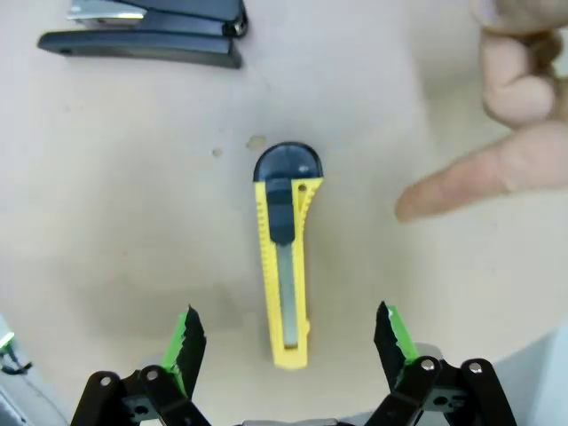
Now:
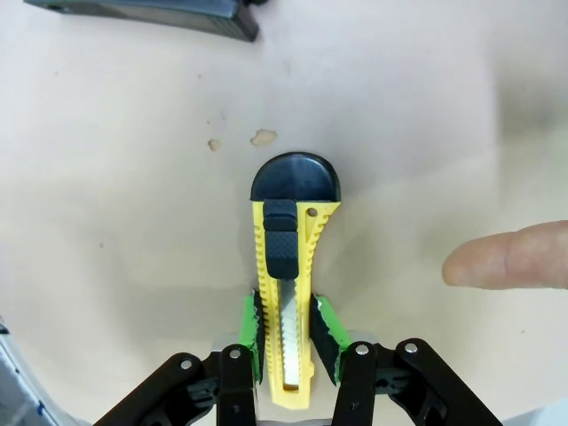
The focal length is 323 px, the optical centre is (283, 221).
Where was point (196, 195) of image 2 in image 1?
[207, 195]
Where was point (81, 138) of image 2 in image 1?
[99, 162]
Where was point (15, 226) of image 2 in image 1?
[37, 252]
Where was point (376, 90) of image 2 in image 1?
[337, 93]
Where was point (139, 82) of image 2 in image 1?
[148, 109]
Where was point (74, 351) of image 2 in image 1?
[104, 361]
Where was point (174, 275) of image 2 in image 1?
[194, 266]
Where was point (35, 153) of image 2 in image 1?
[54, 181]
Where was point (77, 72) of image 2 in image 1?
[89, 106]
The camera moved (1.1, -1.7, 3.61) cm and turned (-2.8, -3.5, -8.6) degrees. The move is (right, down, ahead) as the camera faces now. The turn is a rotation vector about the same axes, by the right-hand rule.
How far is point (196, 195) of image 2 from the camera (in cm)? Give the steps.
Match in image 1: (207, 195)
Lens distortion: small
Without the rotation = (207, 195) rotated by (2.8, 3.5, 8.6) degrees = (233, 170)
Shift in x = 233 − 196 = 37 px
Pixels from centre = 233 − 283 = -50 px
Depth = (focal length × move right − pixels from centre × move ahead) ÷ shift = (323 × 1.1 − (-50) × 3.61) ÷ 37 = (355.3 − (-180.5)) ÷ 37 = 535.8 ÷ 37 = 14.5 cm
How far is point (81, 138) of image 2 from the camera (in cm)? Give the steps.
Match in image 1: (99, 162)
Lens distortion: too large to triangulate
Depth by eye ≈ 14.1 cm
